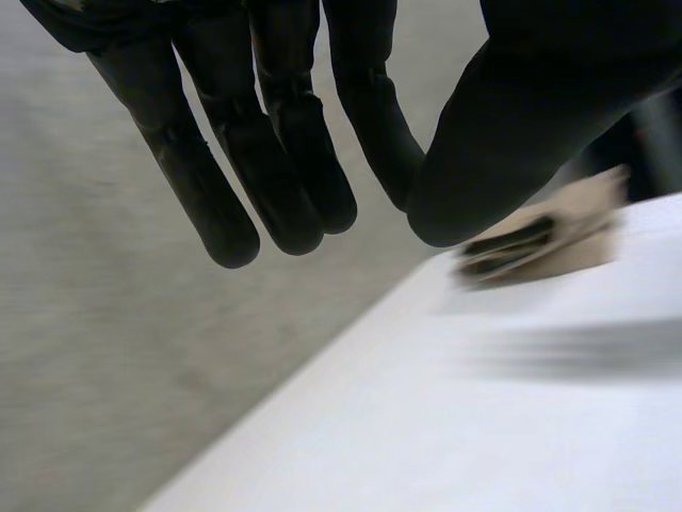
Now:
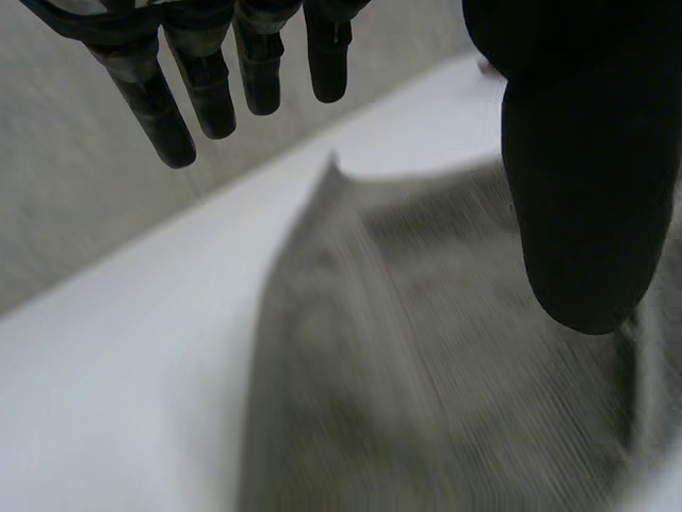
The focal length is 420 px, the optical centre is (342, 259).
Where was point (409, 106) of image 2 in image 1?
[401, 318]
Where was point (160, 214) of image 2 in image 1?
[168, 474]
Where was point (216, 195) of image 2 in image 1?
[225, 441]
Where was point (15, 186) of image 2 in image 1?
[19, 481]
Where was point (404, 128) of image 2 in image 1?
[399, 350]
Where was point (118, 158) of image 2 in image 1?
[126, 425]
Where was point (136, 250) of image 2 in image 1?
out of view
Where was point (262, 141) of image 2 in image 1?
[266, 373]
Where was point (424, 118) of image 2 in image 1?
[416, 337]
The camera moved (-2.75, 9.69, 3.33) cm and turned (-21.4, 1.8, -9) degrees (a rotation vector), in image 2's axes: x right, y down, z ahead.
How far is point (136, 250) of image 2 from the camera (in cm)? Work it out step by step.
Same point in image 1: out of view, so can't triangulate
Estimated depth ≈ 56.4 cm
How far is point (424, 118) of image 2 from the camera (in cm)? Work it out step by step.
Same point in image 1: (416, 337)
Lens distortion: small
With the camera's turn undone = (416, 337) rotated by (21.4, -1.8, 9) degrees = (402, 189)
Shift in y = 189 − 118 = 71 px
Pixels from centre = 189 − 259 = -70 px
Depth = (focal length × move down − pixels from centre × move ahead) ÷ shift = (420 × 9.69 − (-70) × 3.33) ÷ 71 = (4069.8 − (-233.1)) ÷ 71 = 4302.9 ÷ 71 = 60.6 cm
